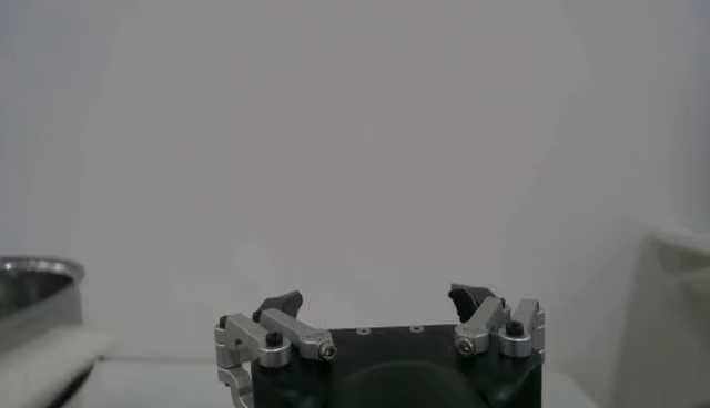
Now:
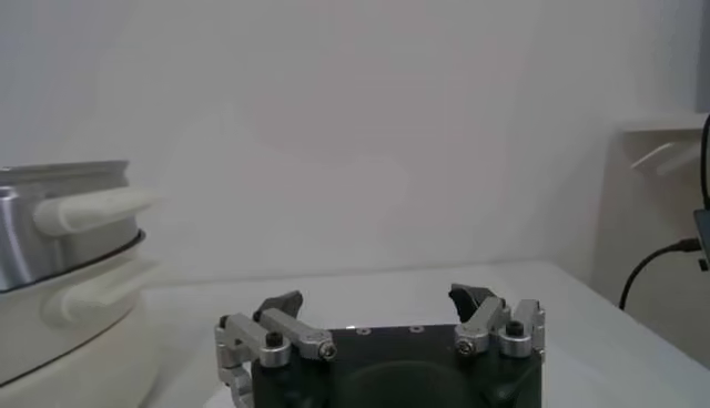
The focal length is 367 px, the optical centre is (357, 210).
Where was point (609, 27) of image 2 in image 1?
[646, 124]
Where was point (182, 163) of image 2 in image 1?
[164, 230]
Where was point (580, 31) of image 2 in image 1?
[614, 126]
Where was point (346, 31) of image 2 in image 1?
[356, 105]
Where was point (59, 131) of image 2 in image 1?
[32, 185]
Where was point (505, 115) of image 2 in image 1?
[525, 209]
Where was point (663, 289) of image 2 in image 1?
out of view
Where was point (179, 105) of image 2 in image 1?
[166, 169]
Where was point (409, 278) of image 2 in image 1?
hidden
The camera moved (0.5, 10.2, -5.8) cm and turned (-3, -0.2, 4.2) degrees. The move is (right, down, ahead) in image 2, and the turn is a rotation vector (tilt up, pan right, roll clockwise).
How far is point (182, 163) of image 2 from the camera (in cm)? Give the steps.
In image 1: (164, 230)
Lens distortion: small
With the camera's turn undone = (164, 230) rotated by (3, 0.2, -4.2) degrees = (167, 225)
Shift in y = 225 - 163 = 62 px
Pixels from centre = 225 - 210 = 15 px
Depth = (focal length * move down - pixels from centre * move ahead) / shift = (367 * 10.2 - 15 * (-5.8)) / 62 = (3743.4 - (-87)) / 62 = 3830.4 / 62 = 61.8 cm
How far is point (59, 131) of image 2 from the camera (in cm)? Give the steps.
In image 1: (32, 185)
Lens distortion: small
With the camera's turn undone = (32, 185) rotated by (3, 0.2, -4.2) degrees = (32, 190)
Shift in y = 190 - 131 = 59 px
Pixels from centre = 190 - 210 = -20 px
Depth = (focal length * move down - pixels from centre * move ahead) / shift = (367 * 10.2 - (-20) * (-5.8)) / 59 = (3743.4 - 116) / 59 = 3627.4 / 59 = 61.5 cm
